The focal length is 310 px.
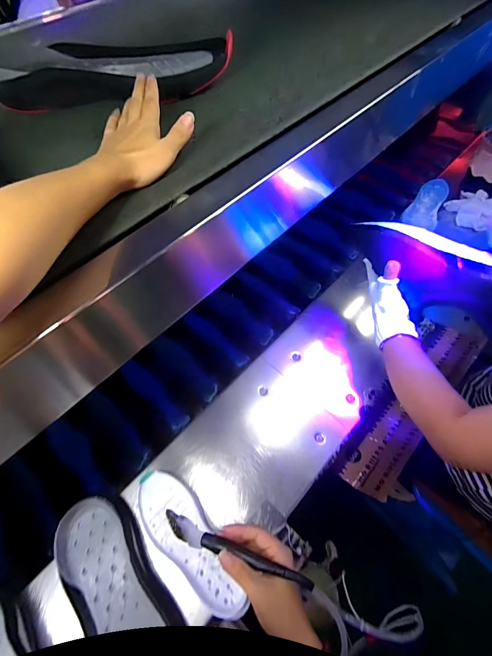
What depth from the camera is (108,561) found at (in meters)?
0.430

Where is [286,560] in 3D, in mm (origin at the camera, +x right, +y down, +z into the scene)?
(41, 240, 317)

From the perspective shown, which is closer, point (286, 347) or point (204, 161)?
point (204, 161)

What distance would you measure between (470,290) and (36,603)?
74.3cm

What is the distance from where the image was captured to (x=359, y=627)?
30.4 centimetres

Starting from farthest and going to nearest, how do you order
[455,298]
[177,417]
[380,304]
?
[177,417], [380,304], [455,298]

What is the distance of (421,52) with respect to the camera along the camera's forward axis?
17.42 inches

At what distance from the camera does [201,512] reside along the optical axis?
1.576 feet

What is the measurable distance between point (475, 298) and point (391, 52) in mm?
382

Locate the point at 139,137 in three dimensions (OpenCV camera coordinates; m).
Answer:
(-0.105, -0.186, 0.300)

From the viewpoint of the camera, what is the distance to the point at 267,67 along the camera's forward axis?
0.441 metres

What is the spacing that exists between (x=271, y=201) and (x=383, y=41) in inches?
11.15

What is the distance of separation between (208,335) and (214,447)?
243 millimetres

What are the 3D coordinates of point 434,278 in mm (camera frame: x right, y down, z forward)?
(285, -74, 464)

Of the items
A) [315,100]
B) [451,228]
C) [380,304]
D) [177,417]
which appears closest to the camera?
[315,100]

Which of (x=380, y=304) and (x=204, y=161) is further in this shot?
(x=380, y=304)

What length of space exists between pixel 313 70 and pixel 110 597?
0.774m

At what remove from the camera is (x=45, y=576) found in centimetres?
45.1

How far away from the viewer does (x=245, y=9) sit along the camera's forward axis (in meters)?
0.570

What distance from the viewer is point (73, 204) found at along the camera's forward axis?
237 millimetres

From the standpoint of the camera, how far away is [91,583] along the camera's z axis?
41.4 cm

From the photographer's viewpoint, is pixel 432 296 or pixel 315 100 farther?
pixel 432 296

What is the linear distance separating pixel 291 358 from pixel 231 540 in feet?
1.216
